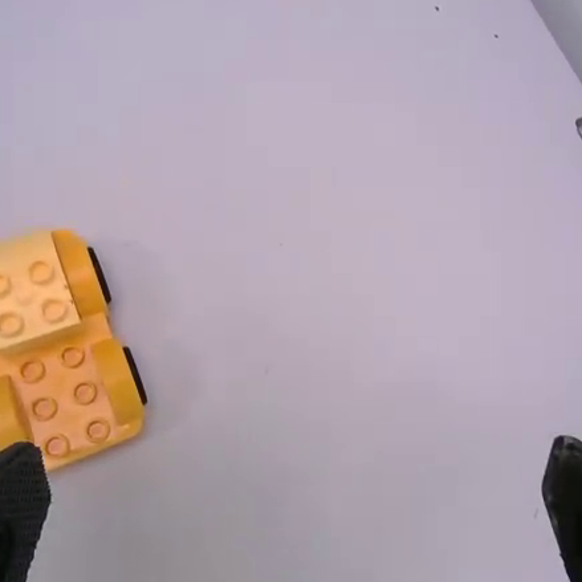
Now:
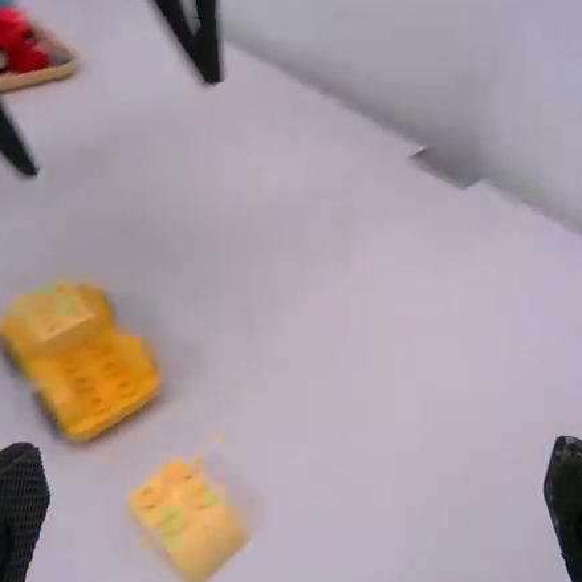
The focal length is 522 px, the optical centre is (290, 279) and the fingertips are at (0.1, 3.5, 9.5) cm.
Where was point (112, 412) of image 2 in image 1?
[72, 459]
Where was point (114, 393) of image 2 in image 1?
[82, 432]
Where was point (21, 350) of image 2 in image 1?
out of view
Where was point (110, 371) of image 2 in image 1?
[83, 398]
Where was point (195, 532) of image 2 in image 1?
out of view
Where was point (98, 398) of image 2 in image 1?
[60, 435]
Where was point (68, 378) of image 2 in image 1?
[23, 395]
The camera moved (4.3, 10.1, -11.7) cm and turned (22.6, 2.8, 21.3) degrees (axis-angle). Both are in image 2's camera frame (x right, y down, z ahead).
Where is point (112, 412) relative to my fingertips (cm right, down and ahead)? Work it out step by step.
Same point in image 1: (72, 459)
Lens distortion: small
Without the rotation = (72, 459) rotated by (-22.6, -2.8, -21.3) degrees = (123, 854)
Disparity in y = 854 - 412 = 442 px
Pixels from centre = 854 - 279 = 575 px
Depth = (focal length * move down - pixels from centre * move ahead) / disparity = (522 * 10.1 - 575 * (-11.7)) / 442 = (5272.2 - (-6727.5)) / 442 = 11999.7 / 442 = 27.1 cm
Right of the camera = (x - centre x) * depth / focal length = (112 - 290) * 27.1 / 522 = -9.2 cm
Down from the camera = (y - centre y) * depth / focal length = (412 - 279) * 27.1 / 522 = 6.9 cm
Offset = (right, down, depth) - fingertips = (-9.2, 6.9, 27.1) - (0.1, 3.5, 9.5) = (-9.3, 3.4, 17.6) cm
Between the fingers? no
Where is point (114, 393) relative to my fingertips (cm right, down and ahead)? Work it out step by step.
Same point in image 1: (82, 432)
Lens distortion: small
Without the rotation = (82, 432) rotated by (-22.6, -2.8, -21.3) degrees = (127, 804)
Disparity in y = 804 - 393 = 411 px
Pixels from centre = 804 - 279 = 525 px
Depth = (focal length * move down - pixels from centre * move ahead) / disparity = (522 * 10.1 - 525 * (-11.7)) / 411 = (5272.2 - (-6142.5)) / 411 = 11414.7 / 411 = 27.8 cm
Right of the camera = (x - centre x) * depth / focal length = (114 - 290) * 27.8 / 522 = -9.4 cm
Down from the camera = (y - centre y) * depth / focal length = (393 - 279) * 27.8 / 522 = 6.1 cm
Offset = (right, down, depth) - fingertips = (-9.4, 6.1, 27.8) - (0.1, 3.5, 9.5) = (-9.5, 2.6, 18.3) cm
Between the fingers? no
